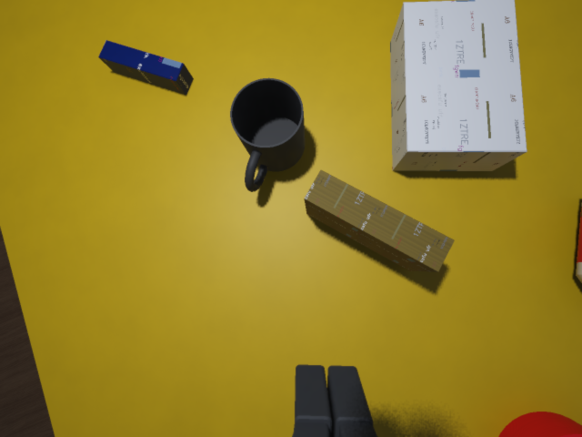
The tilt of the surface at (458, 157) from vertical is 0 degrees.
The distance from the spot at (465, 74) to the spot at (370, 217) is 18.5 cm.
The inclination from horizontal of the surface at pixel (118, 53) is 0 degrees.
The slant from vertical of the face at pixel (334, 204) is 90 degrees.
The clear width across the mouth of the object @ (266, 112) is 7.0 cm.
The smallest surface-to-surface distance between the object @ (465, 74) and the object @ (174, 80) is 25.4 cm.
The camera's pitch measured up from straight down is 10 degrees.
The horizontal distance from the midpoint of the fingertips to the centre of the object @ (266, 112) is 19.7 cm.
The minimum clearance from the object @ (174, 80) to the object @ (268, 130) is 10.1 cm.
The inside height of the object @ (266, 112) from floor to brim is 8.0 cm.
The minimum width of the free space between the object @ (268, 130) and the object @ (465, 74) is 10.4 cm.
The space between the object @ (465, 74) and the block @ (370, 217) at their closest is 6.4 cm.
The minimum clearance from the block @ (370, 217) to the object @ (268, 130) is 4.4 cm.
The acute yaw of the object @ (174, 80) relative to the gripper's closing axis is 19 degrees.
